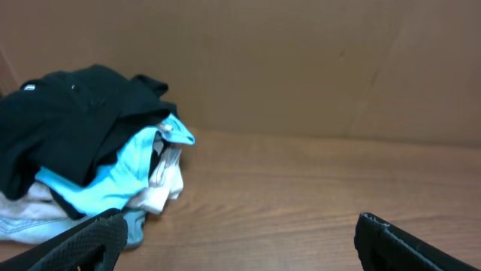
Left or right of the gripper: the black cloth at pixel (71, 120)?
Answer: Left
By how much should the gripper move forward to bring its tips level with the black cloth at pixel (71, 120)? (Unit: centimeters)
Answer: 22.6 cm
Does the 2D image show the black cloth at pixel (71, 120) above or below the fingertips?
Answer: Above
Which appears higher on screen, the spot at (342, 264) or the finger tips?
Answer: The finger tips
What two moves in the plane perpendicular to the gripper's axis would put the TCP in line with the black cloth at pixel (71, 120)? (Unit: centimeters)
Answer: 22.6 cm left; 5.1 cm down
